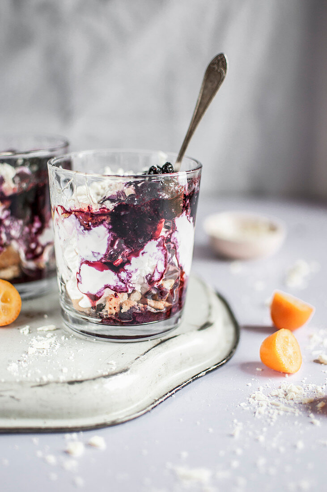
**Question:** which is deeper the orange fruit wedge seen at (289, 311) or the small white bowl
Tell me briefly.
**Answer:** The small white bowl sits farther back.

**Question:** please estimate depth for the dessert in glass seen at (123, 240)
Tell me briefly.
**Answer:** The depth is 12.2 in.

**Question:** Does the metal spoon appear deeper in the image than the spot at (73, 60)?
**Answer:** No

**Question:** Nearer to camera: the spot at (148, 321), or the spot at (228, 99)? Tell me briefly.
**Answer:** The spot at (148, 321), I think.

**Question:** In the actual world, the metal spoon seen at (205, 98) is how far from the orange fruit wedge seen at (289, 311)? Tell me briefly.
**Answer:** Approximately 4.8 in.

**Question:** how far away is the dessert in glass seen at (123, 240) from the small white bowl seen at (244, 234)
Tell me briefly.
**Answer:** Just about 9.9 in.

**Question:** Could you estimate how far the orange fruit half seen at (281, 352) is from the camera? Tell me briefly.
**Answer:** Roughly 13.0 in from the viewpoint.

